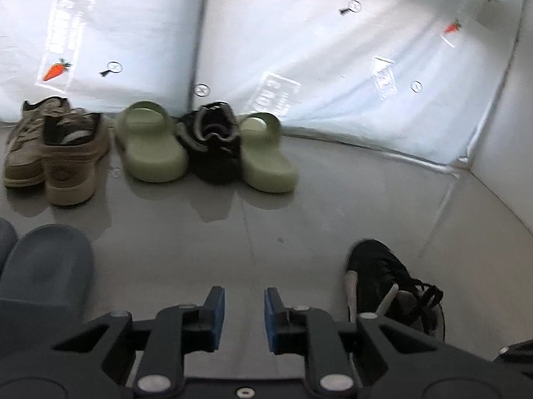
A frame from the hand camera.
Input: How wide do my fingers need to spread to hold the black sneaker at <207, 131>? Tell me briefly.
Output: Close to 8.8 centimeters.
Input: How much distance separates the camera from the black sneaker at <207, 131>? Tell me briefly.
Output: Maybe 49.3 centimeters.
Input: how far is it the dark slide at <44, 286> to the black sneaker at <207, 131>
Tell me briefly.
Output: They're about 34.6 centimeters apart.
